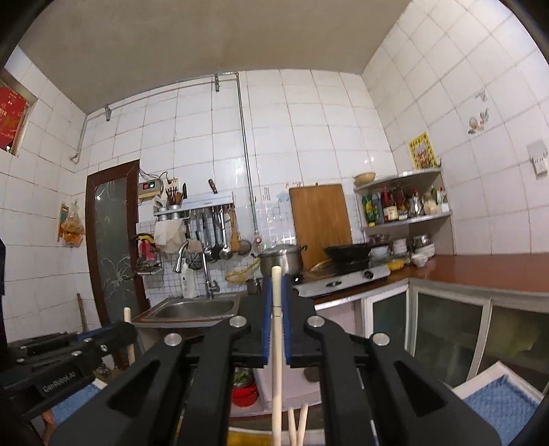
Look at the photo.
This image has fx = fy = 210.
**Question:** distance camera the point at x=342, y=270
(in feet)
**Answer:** The point at x=342, y=270 lies at roughly 3.8 feet from the camera.

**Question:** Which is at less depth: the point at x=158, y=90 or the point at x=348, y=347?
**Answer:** Of the two, the point at x=158, y=90 and the point at x=348, y=347, the one nearest the camera is the point at x=348, y=347.

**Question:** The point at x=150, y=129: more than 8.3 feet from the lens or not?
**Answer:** No

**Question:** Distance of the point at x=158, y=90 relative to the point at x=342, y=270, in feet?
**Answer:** The straight-line distance between the point at x=342, y=270 and the point at x=158, y=90 is 7.3 feet.

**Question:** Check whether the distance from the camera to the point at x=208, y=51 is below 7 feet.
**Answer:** Yes

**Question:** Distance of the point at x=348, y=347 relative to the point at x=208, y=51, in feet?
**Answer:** The distance of the point at x=208, y=51 from the point at x=348, y=347 is about 6.6 feet.

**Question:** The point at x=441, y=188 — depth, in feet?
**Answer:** The point at x=441, y=188 appears at a camera distance of 3.8 feet.

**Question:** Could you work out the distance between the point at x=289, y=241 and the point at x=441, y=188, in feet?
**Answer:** Going straight from the point at x=289, y=241 to the point at x=441, y=188 covers 4.0 feet.

